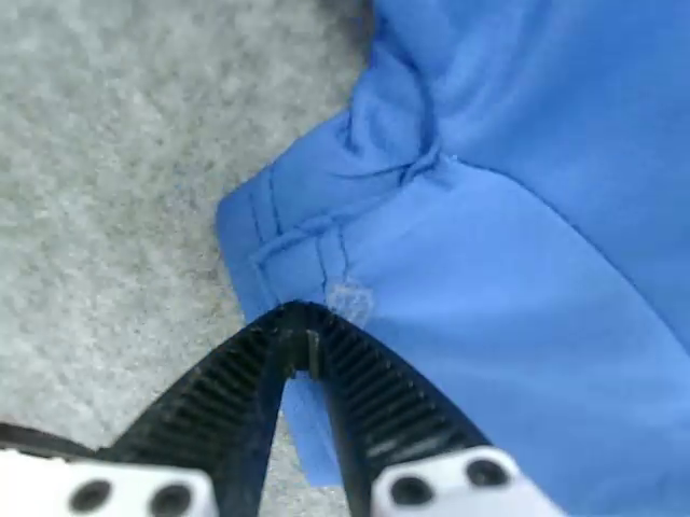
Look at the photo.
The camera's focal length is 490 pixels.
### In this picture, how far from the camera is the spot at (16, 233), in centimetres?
12.0 cm

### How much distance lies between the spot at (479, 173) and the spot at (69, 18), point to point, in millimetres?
83 mm

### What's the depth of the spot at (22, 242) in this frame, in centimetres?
12.2 cm

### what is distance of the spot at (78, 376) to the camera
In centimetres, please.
14.6 cm

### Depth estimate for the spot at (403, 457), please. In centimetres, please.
8.4 cm

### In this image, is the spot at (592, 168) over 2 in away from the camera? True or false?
True

